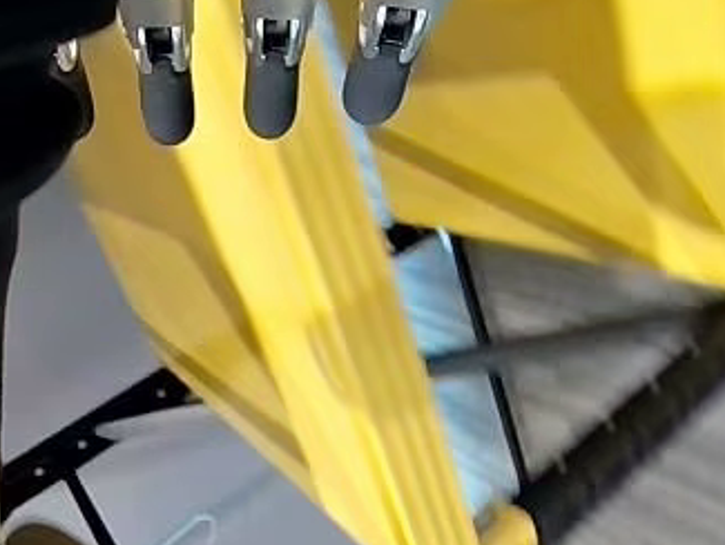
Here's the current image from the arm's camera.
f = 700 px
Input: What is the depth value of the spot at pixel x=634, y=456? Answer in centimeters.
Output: about 50.8cm
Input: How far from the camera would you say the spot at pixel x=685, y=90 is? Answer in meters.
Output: about 0.529m
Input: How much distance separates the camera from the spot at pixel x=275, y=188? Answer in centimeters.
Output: about 30.9cm
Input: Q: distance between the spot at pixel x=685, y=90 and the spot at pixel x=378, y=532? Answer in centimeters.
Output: about 36.3cm
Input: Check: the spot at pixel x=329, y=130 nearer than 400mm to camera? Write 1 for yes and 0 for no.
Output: 1
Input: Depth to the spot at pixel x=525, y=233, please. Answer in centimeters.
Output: about 73.5cm
